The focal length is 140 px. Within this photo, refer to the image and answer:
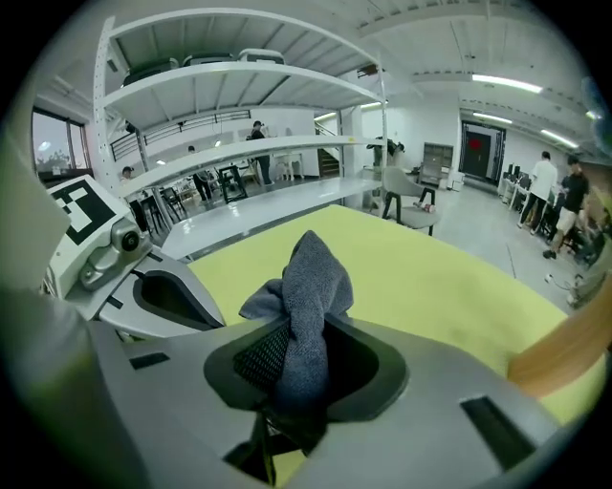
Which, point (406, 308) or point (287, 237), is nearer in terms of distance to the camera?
point (406, 308)

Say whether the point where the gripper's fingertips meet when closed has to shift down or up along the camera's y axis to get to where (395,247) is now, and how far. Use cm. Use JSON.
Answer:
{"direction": "up", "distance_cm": 4.5}

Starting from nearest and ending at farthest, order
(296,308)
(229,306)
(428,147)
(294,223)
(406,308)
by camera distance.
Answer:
(296,308), (406,308), (229,306), (294,223), (428,147)

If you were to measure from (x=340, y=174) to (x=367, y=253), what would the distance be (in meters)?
1.858

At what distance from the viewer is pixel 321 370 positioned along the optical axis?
0.075 m

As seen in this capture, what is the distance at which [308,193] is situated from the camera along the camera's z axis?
1147mm

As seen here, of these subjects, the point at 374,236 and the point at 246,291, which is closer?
the point at 246,291

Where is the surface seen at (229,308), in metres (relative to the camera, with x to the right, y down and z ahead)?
(-0.108, 0.091, 0.175)

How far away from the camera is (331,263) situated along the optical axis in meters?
0.113

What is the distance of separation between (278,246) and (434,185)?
5129 mm

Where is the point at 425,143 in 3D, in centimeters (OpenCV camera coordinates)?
(337.0, -288.2, 298.1)

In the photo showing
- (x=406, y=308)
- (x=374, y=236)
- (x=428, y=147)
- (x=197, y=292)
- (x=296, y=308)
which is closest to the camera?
(x=296, y=308)

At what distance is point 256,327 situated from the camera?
72mm

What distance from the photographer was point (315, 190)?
120.7 centimetres

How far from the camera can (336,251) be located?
254 millimetres

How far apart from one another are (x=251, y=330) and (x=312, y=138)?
950 mm

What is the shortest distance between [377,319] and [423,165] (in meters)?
5.187

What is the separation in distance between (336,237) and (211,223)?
0.849m

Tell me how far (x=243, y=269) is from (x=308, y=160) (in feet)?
13.836

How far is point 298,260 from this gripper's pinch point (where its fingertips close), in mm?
40

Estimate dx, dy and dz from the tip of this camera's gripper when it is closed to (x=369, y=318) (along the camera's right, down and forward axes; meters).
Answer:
(0.077, 0.033, 0.040)

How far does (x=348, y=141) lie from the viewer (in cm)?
90.0

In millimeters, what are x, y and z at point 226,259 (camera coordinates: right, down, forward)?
(-166, 32, 268)

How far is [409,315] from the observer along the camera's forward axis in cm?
13.7

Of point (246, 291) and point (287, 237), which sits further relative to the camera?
point (287, 237)

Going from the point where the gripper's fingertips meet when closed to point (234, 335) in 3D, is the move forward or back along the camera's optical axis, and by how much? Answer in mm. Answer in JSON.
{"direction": "back", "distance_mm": 47}

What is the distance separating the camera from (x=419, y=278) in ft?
0.578
